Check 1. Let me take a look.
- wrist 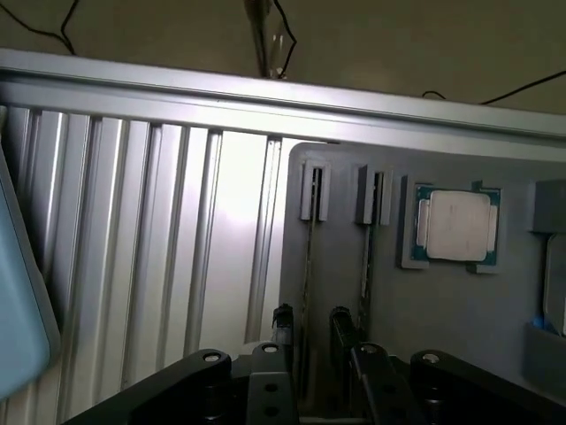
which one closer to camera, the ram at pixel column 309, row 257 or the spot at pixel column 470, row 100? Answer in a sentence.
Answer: Depth-wise, of the ram at pixel column 309, row 257 and the spot at pixel column 470, row 100, the nearer is the ram at pixel column 309, row 257.
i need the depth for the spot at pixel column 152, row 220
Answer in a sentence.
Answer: From the lens, the spot at pixel column 152, row 220 is about 23.1 cm away.
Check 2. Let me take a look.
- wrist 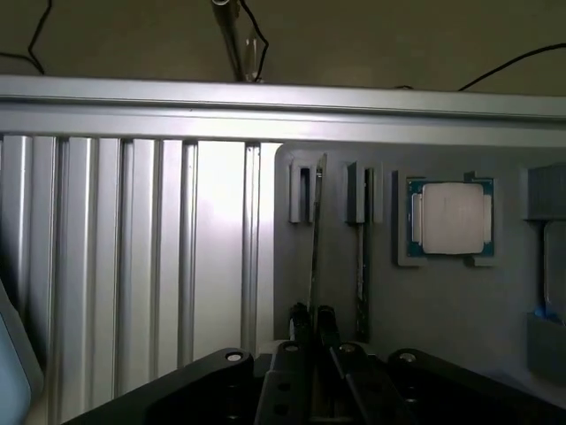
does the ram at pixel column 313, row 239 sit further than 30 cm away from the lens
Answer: No.
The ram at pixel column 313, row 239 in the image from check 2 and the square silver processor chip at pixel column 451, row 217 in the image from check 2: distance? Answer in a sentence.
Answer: The vector from the ram at pixel column 313, row 239 in the image from check 2 to the square silver processor chip at pixel column 451, row 217 in the image from check 2 has a length of 8.1 cm.
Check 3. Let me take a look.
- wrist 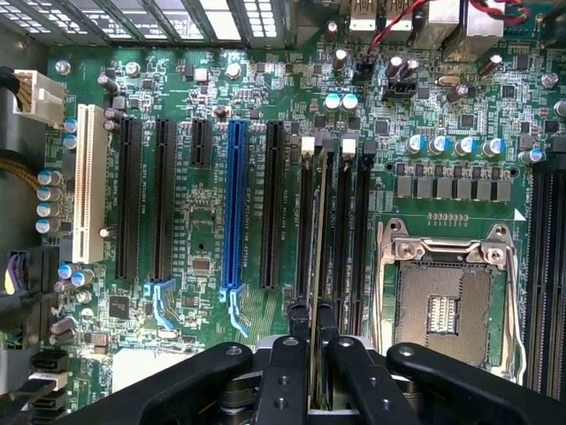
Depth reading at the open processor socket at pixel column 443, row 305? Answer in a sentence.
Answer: The distance between the lens and the open processor socket at pixel column 443, row 305 is 18.8 cm.
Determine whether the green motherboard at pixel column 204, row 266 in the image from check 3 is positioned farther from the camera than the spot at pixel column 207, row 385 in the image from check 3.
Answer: Yes.
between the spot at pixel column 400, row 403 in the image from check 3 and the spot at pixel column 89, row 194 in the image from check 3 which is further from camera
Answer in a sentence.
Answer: Ranking the spot at pixel column 400, row 403 in the image from check 3 and the spot at pixel column 89, row 194 in the image from check 3 by depth, the farther comes out as the spot at pixel column 89, row 194 in the image from check 3.
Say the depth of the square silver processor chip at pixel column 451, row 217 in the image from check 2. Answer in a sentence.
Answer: The camera sees the square silver processor chip at pixel column 451, row 217 in the image from check 2 at a depth of 20.1 cm.
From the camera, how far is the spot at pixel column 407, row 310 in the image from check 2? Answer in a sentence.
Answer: The estimated depth of the spot at pixel column 407, row 310 in the image from check 2 from the camera is 21.4 cm.
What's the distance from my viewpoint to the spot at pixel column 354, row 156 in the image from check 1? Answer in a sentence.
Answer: Measured from the camera, the spot at pixel column 354, row 156 in the image from check 1 is 22.2 cm away.
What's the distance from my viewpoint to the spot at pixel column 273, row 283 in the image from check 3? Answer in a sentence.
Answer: The depth of the spot at pixel column 273, row 283 in the image from check 3 is 18.9 cm.
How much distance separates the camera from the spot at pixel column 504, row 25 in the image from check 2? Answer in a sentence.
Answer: The distance from the camera to the spot at pixel column 504, row 25 in the image from check 2 is 114.5 cm.
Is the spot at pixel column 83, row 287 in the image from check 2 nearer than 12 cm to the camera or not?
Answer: No.
